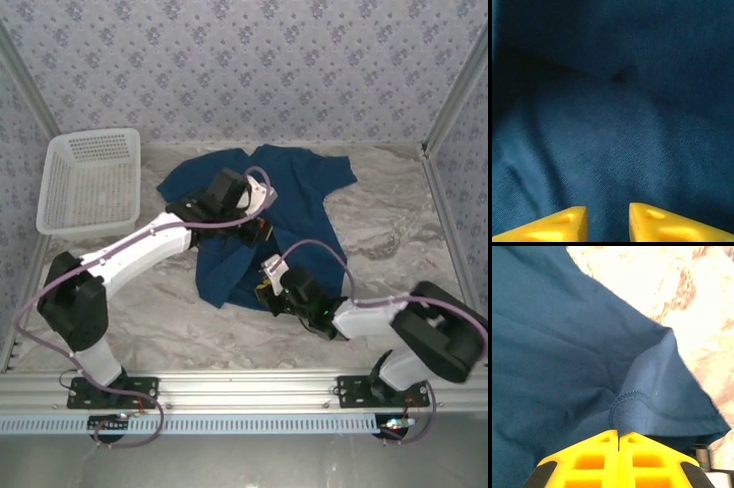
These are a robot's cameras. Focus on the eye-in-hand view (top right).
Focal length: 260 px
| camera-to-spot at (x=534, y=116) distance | 15.1 cm. |
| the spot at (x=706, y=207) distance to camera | 12.2 cm. |
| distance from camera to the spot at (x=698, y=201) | 12.3 cm. |
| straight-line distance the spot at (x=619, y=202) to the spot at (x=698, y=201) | 3.7 cm. |
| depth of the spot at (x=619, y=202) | 12.5 cm. |
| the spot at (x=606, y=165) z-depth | 13.3 cm. |
